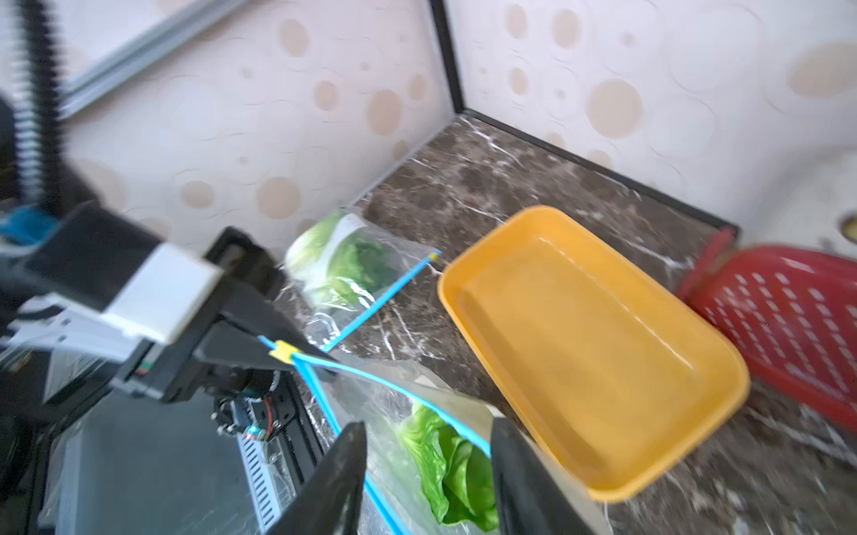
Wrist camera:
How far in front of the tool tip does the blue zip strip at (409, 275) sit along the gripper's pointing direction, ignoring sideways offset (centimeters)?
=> Close to 40 cm.
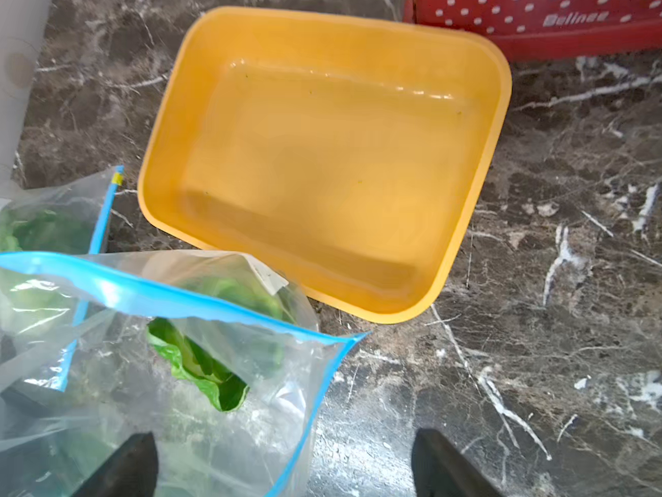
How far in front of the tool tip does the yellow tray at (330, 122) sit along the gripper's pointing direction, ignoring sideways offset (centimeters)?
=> Close to 36 cm.
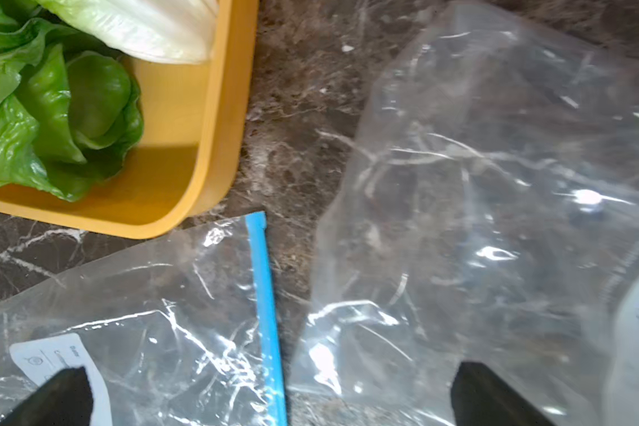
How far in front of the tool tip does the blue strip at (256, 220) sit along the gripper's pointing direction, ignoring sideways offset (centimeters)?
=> Close to 17 cm.
